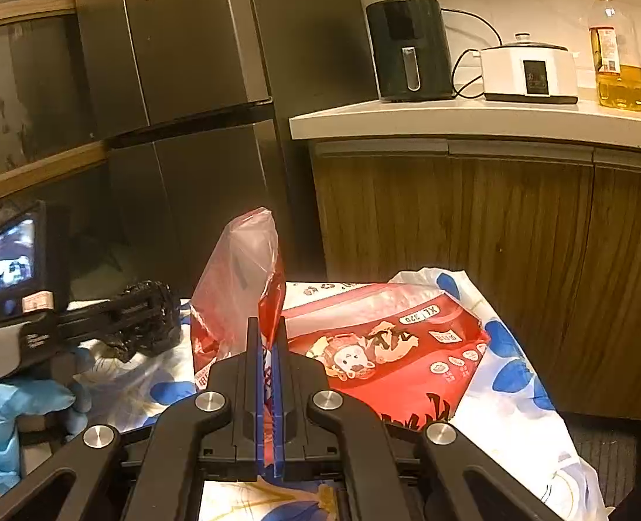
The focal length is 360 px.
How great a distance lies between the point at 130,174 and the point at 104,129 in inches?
7.96

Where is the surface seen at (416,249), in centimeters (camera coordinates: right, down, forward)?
(21.1, -2.1, 77.6)

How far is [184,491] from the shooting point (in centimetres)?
5.5

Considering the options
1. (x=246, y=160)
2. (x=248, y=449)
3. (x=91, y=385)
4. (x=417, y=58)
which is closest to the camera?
(x=248, y=449)

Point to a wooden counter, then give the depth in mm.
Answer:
(531,123), 515 mm

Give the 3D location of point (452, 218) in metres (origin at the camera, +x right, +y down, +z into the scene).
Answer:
(0.269, -0.082, 0.699)

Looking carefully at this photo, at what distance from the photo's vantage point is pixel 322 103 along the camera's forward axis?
871 mm

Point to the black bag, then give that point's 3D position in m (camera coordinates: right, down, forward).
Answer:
[162, 343], at (-0.141, 0.077, 0.300)

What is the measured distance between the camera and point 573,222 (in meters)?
0.565

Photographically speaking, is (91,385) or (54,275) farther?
(91,385)

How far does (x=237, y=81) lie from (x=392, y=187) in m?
0.386

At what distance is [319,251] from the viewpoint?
926mm

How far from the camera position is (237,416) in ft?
0.268

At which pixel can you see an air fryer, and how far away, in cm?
[411,50], 81.5 cm

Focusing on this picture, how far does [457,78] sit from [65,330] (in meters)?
1.132

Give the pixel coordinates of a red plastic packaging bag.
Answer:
(361, 346)

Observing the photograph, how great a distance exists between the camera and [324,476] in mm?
72

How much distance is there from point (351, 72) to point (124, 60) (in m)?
0.669

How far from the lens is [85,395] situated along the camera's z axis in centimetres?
20.7

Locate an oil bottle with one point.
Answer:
(616, 53)

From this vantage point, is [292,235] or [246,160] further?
[292,235]

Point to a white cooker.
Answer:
(528, 73)

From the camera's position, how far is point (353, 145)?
0.737 m
